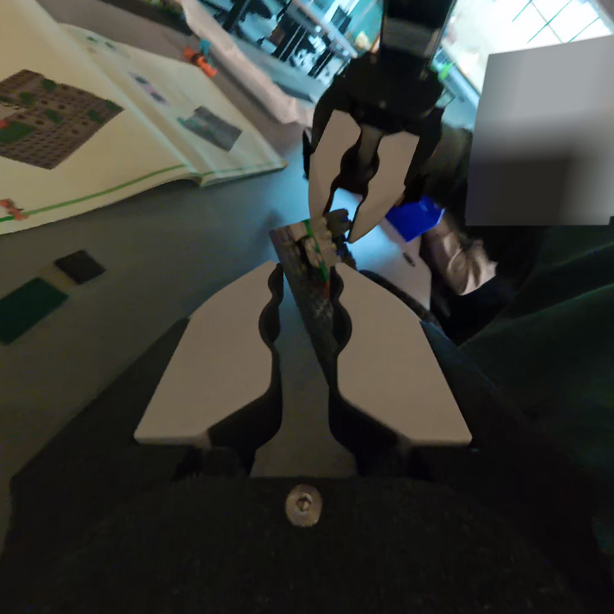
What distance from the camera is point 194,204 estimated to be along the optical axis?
10.10 inches

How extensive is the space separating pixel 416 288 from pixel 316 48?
498.0cm

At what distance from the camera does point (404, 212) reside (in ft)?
2.137

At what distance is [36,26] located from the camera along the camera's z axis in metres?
0.209

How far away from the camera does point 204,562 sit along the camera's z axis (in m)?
0.046

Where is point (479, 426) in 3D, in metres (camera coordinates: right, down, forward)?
(0.036, 0.024, 0.067)

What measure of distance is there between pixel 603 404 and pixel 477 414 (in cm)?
18.4

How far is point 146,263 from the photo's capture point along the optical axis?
7.74 inches

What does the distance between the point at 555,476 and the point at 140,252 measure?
8.46 inches

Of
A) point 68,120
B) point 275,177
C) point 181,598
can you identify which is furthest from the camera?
point 275,177

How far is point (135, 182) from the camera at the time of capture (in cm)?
20.8

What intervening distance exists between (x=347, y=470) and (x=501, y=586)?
0.628 ft

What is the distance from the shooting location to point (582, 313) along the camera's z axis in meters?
0.238

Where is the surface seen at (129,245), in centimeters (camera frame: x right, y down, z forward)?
(-11.1, -3.9, 19.5)

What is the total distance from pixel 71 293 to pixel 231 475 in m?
0.149

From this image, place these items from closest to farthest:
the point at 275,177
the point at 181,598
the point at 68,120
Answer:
the point at 181,598, the point at 68,120, the point at 275,177

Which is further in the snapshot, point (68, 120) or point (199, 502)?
point (68, 120)

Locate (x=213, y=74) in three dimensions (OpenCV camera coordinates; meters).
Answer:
(-0.132, -0.332, 0.428)

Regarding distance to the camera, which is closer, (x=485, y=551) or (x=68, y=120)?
(x=485, y=551)

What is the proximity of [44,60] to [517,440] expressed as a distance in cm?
32.3

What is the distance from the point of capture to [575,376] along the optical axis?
21.0 centimetres

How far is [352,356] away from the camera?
8.2 cm
